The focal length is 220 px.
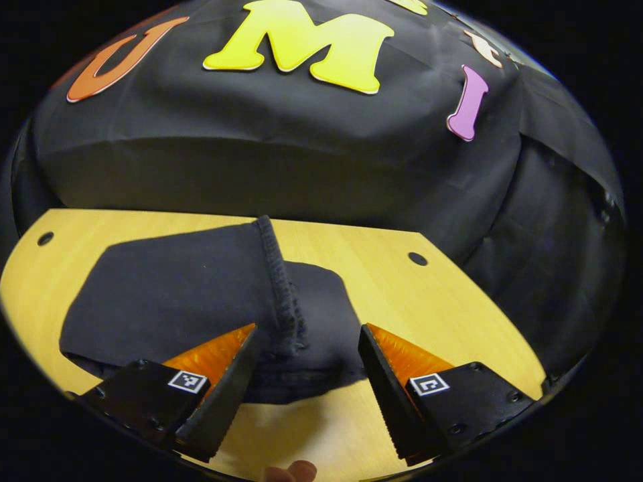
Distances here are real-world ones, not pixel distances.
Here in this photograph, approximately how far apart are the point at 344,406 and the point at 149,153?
53.6 centimetres

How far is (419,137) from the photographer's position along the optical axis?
0.430 metres

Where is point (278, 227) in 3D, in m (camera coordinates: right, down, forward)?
(-0.091, -0.032, 0.450)

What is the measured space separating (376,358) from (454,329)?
0.345m

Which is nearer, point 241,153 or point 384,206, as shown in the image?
point 241,153

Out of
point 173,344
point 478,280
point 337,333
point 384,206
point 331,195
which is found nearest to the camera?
point 173,344

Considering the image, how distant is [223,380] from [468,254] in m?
0.919

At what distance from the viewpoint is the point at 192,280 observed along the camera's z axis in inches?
9.36

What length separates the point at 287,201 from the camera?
0.454 metres

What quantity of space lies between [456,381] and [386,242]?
0.502 m

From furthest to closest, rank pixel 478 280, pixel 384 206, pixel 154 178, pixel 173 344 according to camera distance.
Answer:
pixel 478 280, pixel 384 206, pixel 154 178, pixel 173 344

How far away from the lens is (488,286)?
2.405 ft

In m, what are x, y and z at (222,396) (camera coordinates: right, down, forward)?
(-0.043, 0.076, 0.061)

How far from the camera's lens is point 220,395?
0.197 ft

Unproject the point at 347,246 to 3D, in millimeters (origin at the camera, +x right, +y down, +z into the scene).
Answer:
(58, 12, 468)

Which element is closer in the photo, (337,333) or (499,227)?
(337,333)

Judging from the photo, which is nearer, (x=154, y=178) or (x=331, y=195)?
(x=154, y=178)

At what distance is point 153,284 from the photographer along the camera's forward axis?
207mm

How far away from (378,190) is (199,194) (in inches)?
16.20

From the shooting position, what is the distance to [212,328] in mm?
190

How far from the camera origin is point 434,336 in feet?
0.988

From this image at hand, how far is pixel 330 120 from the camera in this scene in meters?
0.351

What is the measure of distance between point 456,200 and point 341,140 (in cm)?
45.2
